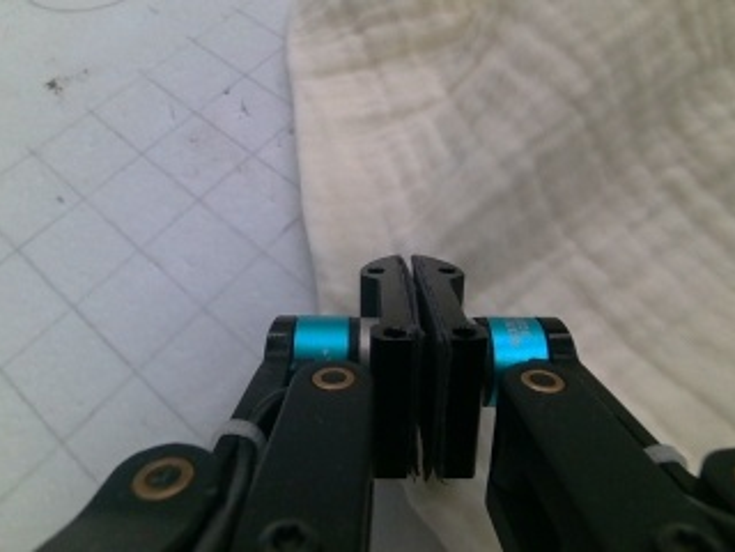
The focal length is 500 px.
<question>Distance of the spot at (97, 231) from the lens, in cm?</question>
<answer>12.6</answer>
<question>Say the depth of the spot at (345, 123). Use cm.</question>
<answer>13.7</answer>
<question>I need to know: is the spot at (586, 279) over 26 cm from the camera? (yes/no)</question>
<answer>no</answer>
